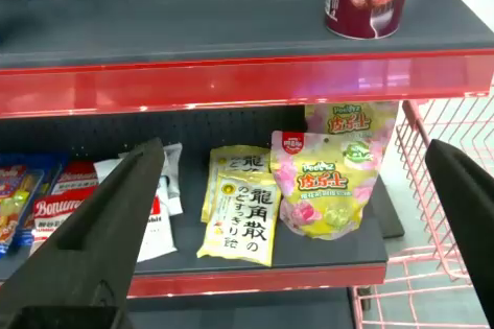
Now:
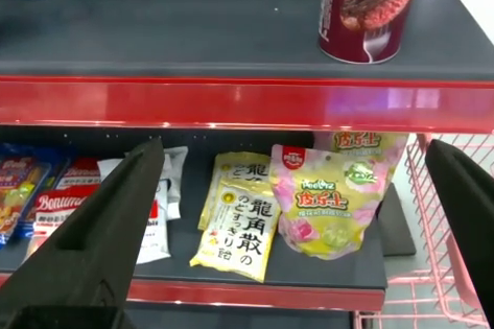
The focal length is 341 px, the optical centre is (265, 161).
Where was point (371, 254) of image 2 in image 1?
[370, 231]
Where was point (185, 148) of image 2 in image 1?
[179, 145]
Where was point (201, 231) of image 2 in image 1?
[204, 223]
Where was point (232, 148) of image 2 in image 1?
[225, 143]
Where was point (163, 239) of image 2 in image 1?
[168, 234]
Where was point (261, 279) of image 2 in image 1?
[269, 263]
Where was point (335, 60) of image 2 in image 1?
[342, 37]
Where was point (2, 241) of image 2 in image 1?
[2, 250]
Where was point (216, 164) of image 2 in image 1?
[212, 158]
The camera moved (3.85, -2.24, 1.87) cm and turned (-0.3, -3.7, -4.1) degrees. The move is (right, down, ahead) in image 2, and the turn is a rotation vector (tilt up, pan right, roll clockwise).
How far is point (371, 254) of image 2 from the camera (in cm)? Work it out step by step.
In image 1: (370, 231)
Lens distortion: small
Corrected for the turn = (370, 231) rotated by (0.3, 3.7, 4.1) degrees = (389, 239)
Shift in x = 389 − 371 = 18 px
Pixels from centre = 389 − 265 = 124 px
Depth = (focal length × move right − pixels from centre × move ahead) ÷ shift = (341 × 3.85 − 124 × 1.87) ÷ 18 = (1312.85 − 231.88) ÷ 18 = 1080.97 ÷ 18 = 60.1 cm
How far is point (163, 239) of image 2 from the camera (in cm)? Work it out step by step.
In image 1: (168, 234)
Lens distortion: small
Corrected for the turn = (168, 234) rotated by (0.3, 3.7, 4.1) degrees = (187, 225)
Shift in x = 187 − 163 = 24 px
Pixels from centre = 187 − 265 = -78 px
Depth = (focal length × move right − pixels from centre × move ahead) ÷ shift = (341 × 3.85 − (-78) × 1.87) ÷ 24 = (1312.85 − (-145.86)) ÷ 24 = 1458.71 ÷ 24 = 60.8 cm
